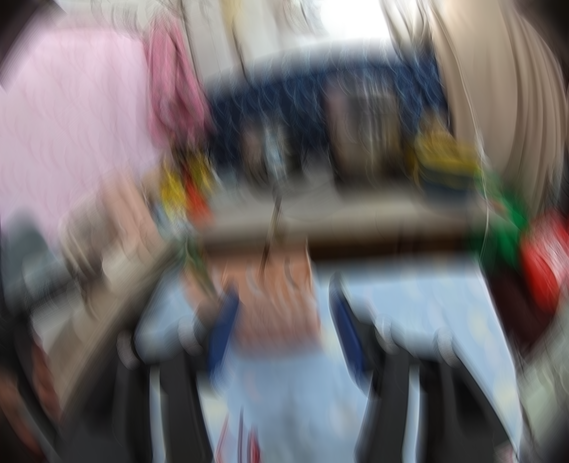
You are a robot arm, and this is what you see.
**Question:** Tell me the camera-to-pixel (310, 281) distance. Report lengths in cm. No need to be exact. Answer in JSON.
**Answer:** {"value_cm": 30}

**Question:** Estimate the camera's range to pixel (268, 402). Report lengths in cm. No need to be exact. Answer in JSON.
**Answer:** {"value_cm": 25}

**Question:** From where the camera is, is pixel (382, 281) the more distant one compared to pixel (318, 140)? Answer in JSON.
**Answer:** {"value": false}

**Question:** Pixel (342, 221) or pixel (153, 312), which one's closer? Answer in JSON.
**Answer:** {"value": "pixel (153, 312)"}

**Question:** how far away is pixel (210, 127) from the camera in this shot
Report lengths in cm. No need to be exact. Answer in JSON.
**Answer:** {"value_cm": 104}

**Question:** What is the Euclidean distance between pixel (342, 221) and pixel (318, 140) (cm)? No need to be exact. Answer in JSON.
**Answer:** {"value_cm": 63}

